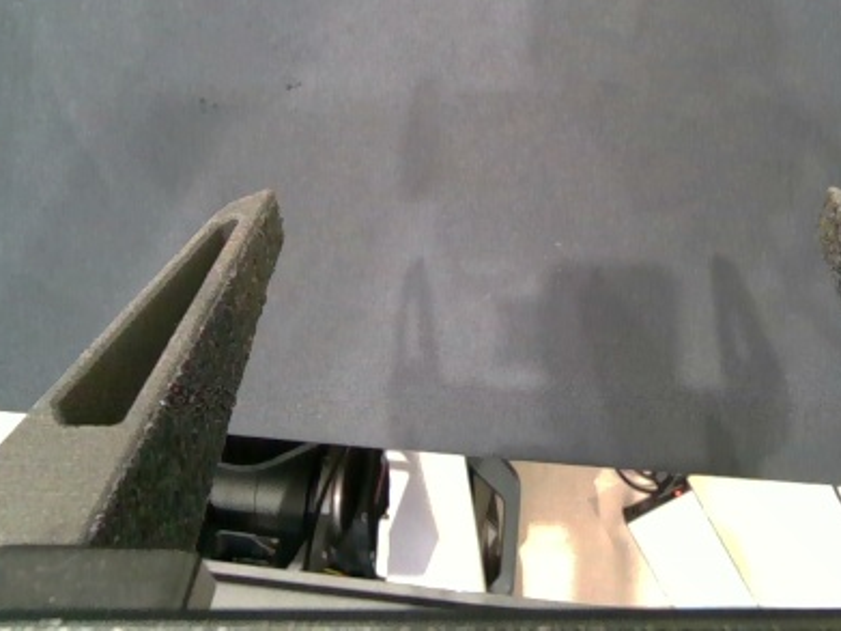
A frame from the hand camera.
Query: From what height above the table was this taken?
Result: The lens's height over the table is 9.3 inches.
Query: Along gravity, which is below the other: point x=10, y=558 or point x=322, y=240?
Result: The one that's lower is point x=322, y=240.
